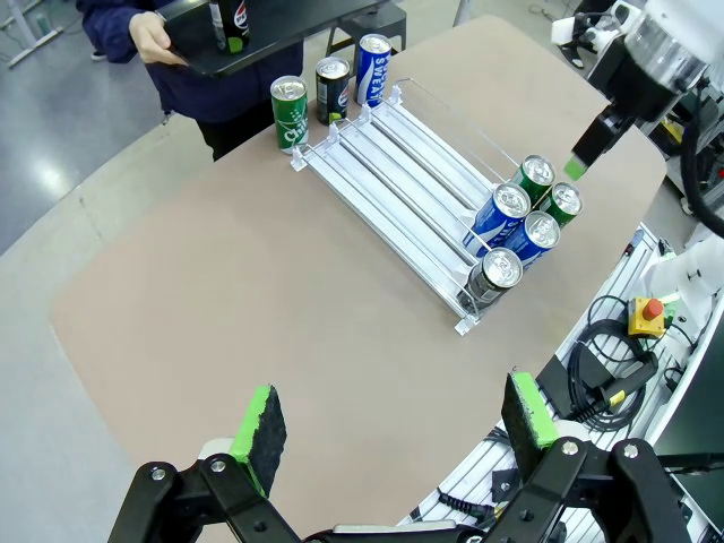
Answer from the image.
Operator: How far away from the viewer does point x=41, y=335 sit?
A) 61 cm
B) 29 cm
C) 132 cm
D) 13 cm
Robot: C
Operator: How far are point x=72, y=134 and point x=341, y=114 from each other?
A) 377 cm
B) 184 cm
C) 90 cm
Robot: B
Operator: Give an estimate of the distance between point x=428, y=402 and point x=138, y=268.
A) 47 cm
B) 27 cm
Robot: A
